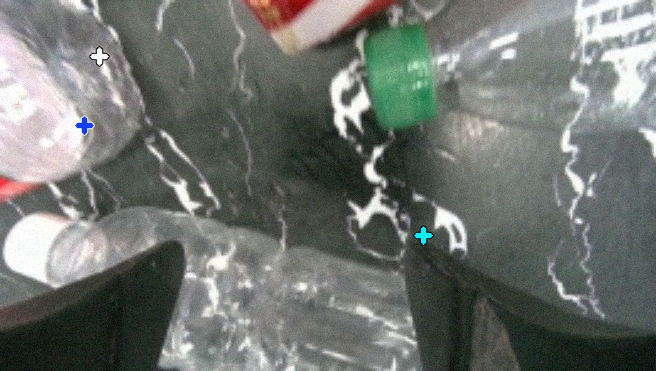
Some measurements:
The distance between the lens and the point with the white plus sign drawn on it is 15.4 cm.
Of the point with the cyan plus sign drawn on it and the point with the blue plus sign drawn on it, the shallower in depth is the point with the blue plus sign drawn on it.
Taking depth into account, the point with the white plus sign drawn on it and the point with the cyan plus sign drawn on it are 15.5 cm apart.
